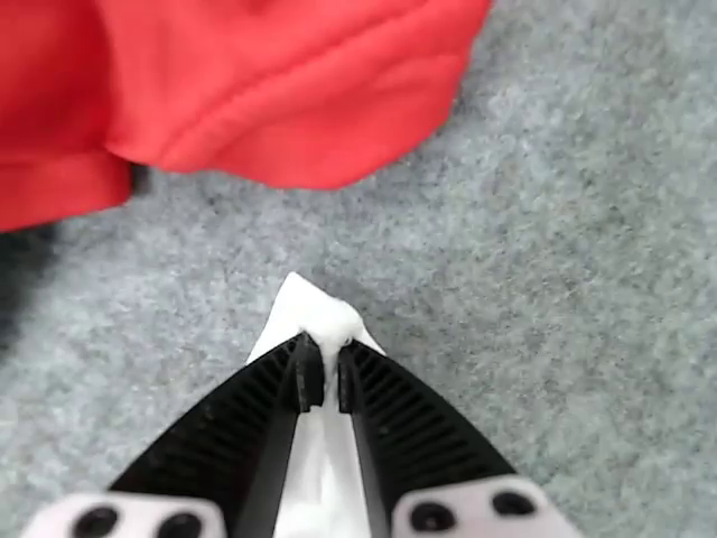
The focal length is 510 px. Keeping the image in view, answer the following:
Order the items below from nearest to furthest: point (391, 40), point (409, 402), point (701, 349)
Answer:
point (391, 40)
point (409, 402)
point (701, 349)

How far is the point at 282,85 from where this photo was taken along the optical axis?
7.1 centimetres

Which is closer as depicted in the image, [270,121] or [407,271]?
[270,121]

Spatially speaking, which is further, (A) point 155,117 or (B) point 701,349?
(B) point 701,349

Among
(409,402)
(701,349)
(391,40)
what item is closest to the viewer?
(391,40)

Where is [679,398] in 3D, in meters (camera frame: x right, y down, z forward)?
(0.088, 0.036, 0.135)

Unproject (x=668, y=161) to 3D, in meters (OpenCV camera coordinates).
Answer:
(0.074, -0.023, 0.118)

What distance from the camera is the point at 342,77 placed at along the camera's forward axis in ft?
0.230

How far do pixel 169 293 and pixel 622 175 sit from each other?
0.108m

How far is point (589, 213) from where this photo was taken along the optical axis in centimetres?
12.0

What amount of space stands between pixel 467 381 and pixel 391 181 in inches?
2.15

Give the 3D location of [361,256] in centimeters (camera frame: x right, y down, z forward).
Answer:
(0.4, -0.1, 11.9)

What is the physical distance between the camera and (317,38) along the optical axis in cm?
6.6

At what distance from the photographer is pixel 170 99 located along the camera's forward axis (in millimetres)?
80

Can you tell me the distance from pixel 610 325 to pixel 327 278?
7.2 centimetres

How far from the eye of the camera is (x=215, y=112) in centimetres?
7.8

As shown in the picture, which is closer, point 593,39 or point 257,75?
point 257,75

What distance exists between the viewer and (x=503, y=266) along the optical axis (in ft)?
0.400

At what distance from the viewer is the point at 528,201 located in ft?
0.388

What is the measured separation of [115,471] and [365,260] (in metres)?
0.083

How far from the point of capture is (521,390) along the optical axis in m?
0.131

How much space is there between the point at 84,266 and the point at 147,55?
59 millimetres
